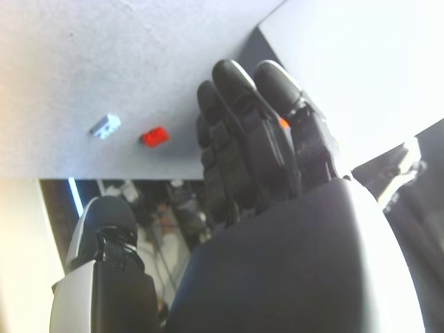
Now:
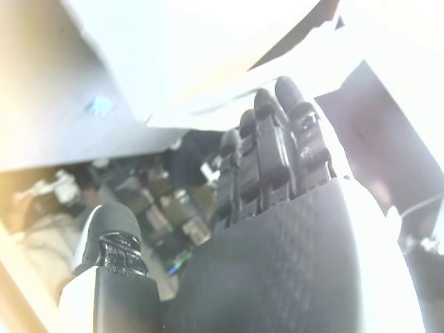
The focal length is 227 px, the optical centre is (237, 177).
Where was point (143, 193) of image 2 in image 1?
[200, 217]
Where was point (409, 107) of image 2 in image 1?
out of view
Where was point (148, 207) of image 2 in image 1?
[202, 230]
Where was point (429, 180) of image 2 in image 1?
out of view
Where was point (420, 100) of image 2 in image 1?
out of view
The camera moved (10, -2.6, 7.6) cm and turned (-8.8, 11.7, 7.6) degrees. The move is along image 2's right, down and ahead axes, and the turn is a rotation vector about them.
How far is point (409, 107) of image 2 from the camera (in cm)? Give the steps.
Match in image 1: out of view, so can't triangulate
Depth ~ 39.5 cm
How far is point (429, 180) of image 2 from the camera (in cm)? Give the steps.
Match in image 1: out of view, so can't triangulate
Depth ~ 42.7 cm
